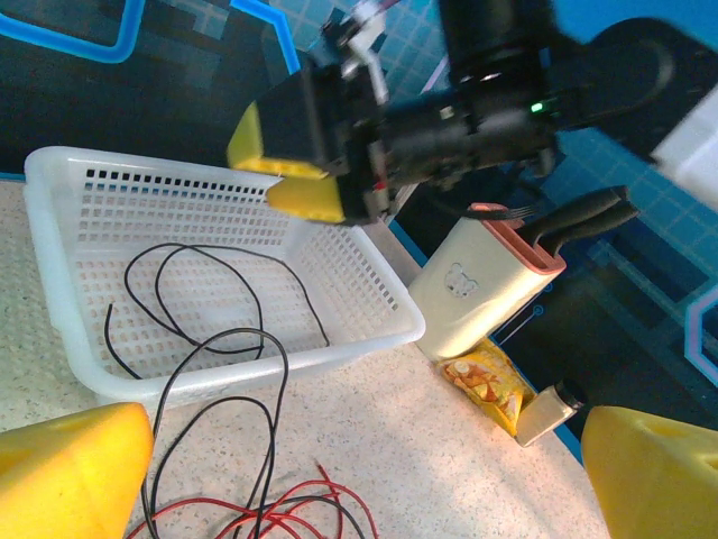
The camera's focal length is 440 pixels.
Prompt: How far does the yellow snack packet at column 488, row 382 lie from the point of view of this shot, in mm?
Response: Around 589 millimetres.

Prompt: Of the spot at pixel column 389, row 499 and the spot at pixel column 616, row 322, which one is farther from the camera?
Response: The spot at pixel column 616, row 322.

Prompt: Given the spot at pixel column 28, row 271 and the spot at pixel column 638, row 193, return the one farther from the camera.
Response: The spot at pixel column 638, row 193.

